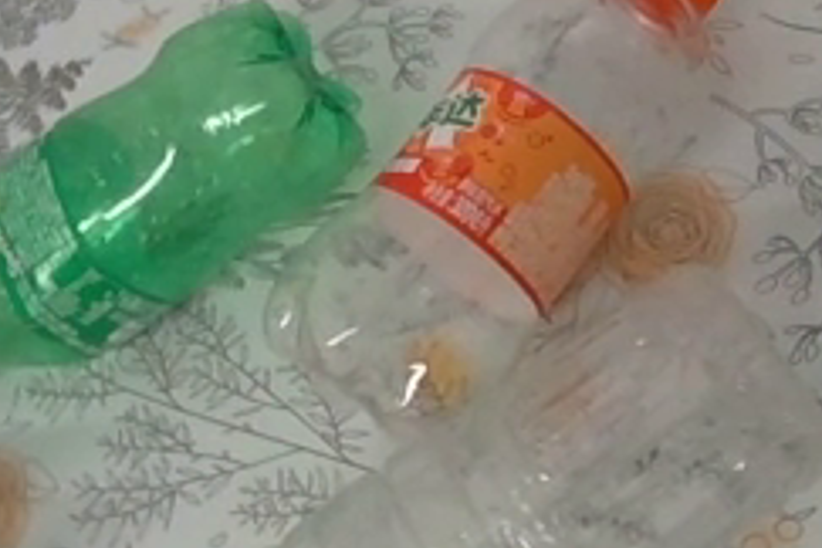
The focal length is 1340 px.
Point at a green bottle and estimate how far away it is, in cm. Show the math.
Position in the image: (99, 224)
Edges: (38, 144), (162, 317)
Size in pixels = sqrt((162 - 38)^2 + (317 - 144)^2) = 213 px
Actual size: about 5.9 cm
Depth = focal length * actual size / size in pixels = 1340 * 5.9 / 213 = 37.1 cm
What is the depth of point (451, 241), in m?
0.326
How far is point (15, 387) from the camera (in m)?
0.400
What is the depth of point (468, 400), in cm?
30.9
